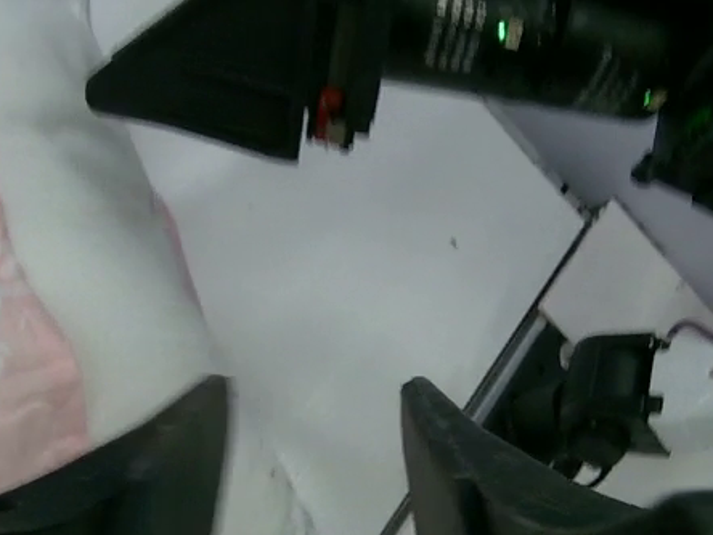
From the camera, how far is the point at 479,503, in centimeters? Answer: About 7.3 centimeters.
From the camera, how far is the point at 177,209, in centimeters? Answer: About 45.6 centimeters.
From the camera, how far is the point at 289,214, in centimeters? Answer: About 50.2 centimeters.
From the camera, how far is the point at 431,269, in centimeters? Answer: About 55.6 centimeters.
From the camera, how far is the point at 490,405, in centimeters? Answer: About 52.5 centimeters.
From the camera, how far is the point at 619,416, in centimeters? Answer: About 41.8 centimeters.
